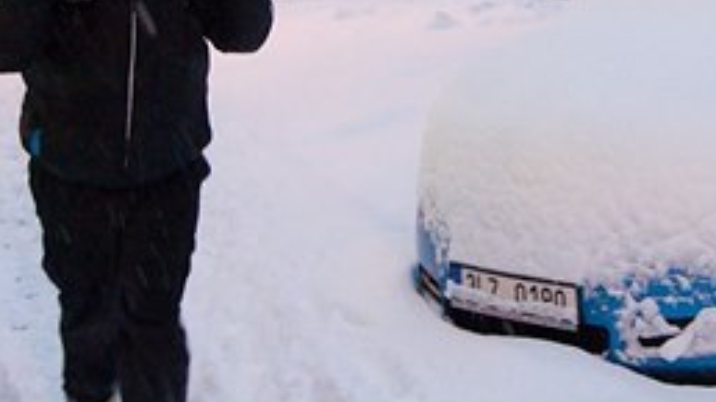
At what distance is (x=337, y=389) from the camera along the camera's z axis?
6.30 metres

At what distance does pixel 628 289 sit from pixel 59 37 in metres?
2.10

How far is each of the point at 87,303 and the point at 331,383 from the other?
3.70ft

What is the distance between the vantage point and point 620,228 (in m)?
6.29

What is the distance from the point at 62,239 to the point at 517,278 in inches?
69.3

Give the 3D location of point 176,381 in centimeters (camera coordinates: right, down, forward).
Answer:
(-47, 47, 535)

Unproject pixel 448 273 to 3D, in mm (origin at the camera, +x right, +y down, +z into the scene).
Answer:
(307, 246, 6834)

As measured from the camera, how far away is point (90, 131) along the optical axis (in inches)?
203

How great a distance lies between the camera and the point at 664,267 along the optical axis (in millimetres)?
6214

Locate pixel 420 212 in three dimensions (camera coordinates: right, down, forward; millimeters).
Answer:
(224, 40, 7211)

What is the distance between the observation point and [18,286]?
7.62 meters

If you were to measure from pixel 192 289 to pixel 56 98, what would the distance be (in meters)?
2.62

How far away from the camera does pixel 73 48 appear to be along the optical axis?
5.11 meters

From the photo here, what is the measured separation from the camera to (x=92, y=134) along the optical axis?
5150mm

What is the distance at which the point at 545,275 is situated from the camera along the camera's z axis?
254 inches

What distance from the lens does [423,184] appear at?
281 inches

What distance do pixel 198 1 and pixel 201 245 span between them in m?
3.52
